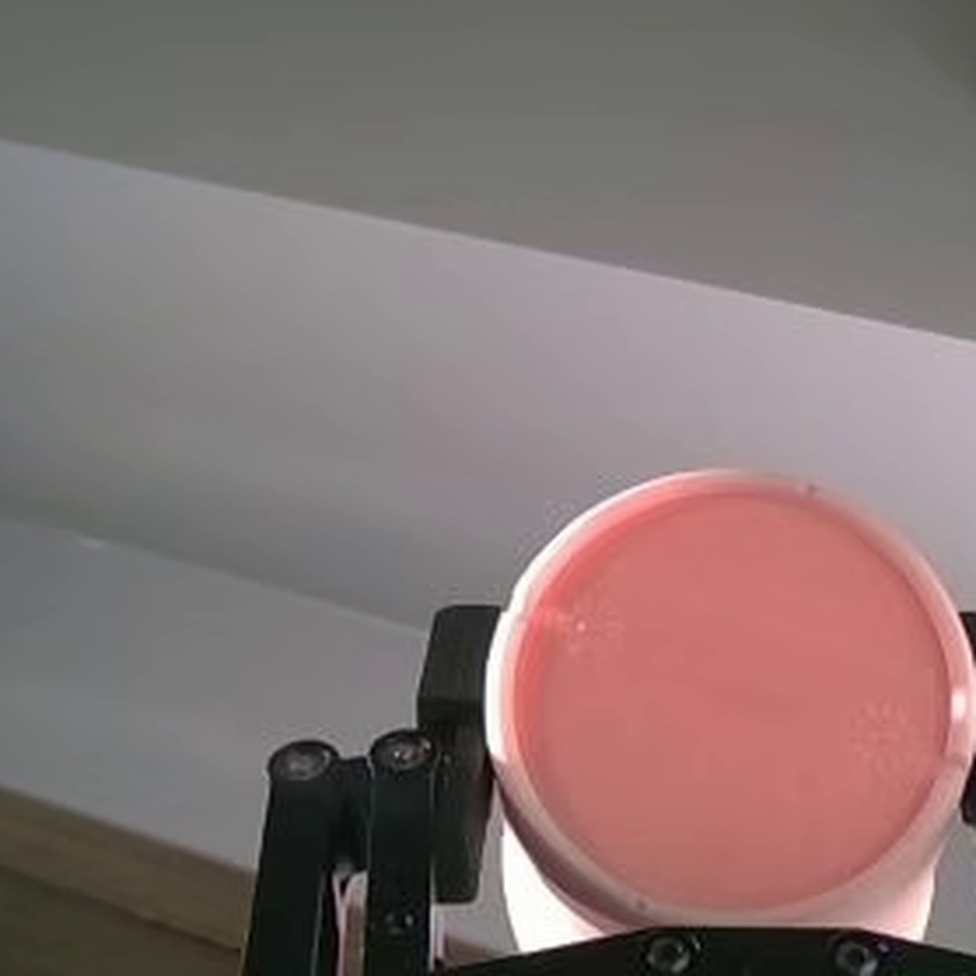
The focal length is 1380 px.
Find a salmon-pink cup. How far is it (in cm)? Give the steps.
Position in the image: (732, 666)
Endpoints: (487, 715), (973, 697)
Span in the image = sqrt((973 - 487)**2 + (715 - 697)**2) = 486 px
True span ~ 5.4 cm
Distance = focal length * true span / span in the image = 1380 * 5.4 / 486 = 15.3 cm
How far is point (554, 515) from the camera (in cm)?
95.4
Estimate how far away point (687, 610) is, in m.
0.161
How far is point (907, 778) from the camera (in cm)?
14.9
